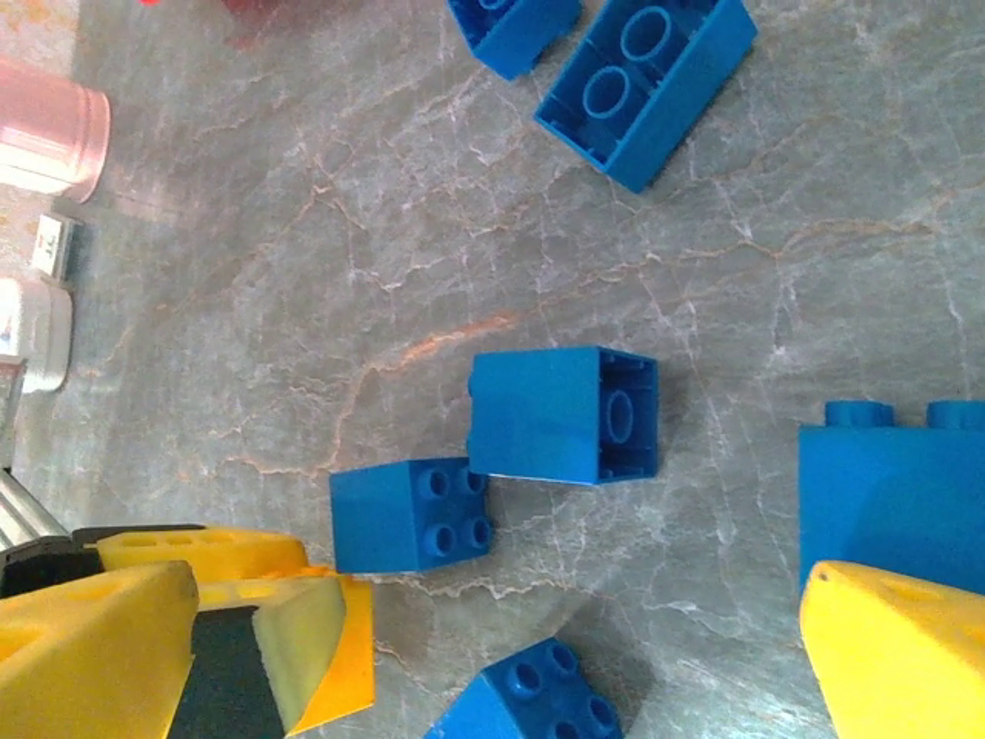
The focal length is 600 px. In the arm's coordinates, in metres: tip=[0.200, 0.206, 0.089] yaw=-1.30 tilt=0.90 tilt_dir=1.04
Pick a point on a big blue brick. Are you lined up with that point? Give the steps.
Big blue brick: pixel (893, 470)
Spot straight below the gripper: (699, 537)
Error right in the picture ≈ 0.048 m
Error up in the picture ≈ 0.018 m
Picture right, in the arm's axes = (cos(yaw), sin(yaw)) = (cos(-1.30), sin(-1.30)) = (0.267, -0.964)
Picture up, in the arm's axes = (-sin(yaw), cos(yaw)) = (0.964, 0.267)
Move = error right · picture right + error up · picture up = 0.048 · (0.267, -0.964) + 0.018 · (0.964, 0.267) = (0.030, -0.041) m
Target = tip + move = (0.200, 0.206) + (0.030, -0.041) = (0.230, 0.165) m
Length of the move = √(0.030² + (-0.041)²) = 0.051 m
Lined up (within 0.02 m)? 0.051 ≥ 0.02, so no
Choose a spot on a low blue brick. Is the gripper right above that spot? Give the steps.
Low blue brick: pixel (531, 699)
Spot straight below the gripper: (699, 537)
Error right in the picture ≈ -0.034 m
Error up in the picture ≈ -0.039 m
Picture right, in the arm's axes = (cos(yaw), sin(yaw)) = (cos(-1.30), sin(-1.30)) = (0.267, -0.964)
Picture up, in the arm's axes = (-sin(yaw), cos(yaw)) = (0.964, 0.267)
Move = error right · picture right + error up · picture up = -0.034 · (0.267, -0.964) + (-0.039) · (0.964, 0.267) = (-0.047, 0.022) m
Target = tip + move = (0.200, 0.206) + (-0.047, 0.022) = (0.153, 0.228) m
Length of the move = √((-0.047)² + 0.022²) = 0.052 m
Lined up (within 0.02 m)? 0.052 ≥ 0.02, so no
